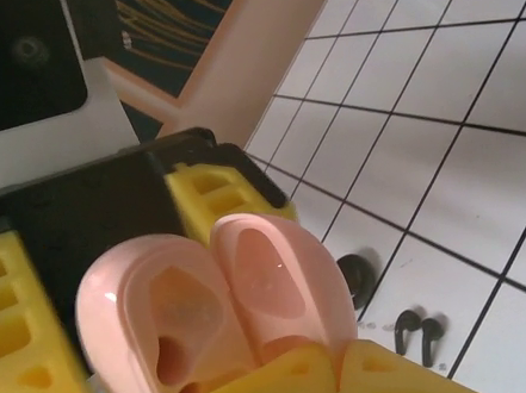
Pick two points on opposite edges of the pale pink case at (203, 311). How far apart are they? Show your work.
Physical size ≈ 5.2 cm
Endpoints: (88, 356), (332, 262)
Size in the image = √((332 - 88)² + (356 - 262)²) = 261 px
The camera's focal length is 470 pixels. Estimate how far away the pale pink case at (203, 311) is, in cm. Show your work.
Distance from the camera = focal length · physical size / size in the image = 470 · 5.2 / 261 = 9.4 cm
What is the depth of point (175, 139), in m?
0.16
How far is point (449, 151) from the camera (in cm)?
38.8
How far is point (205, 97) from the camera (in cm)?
74.7
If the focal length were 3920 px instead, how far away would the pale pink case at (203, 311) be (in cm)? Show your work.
Distance from the camera = focal length · physical size / size in the image = 3920 · 5.2 / 261 = 78.1 cm
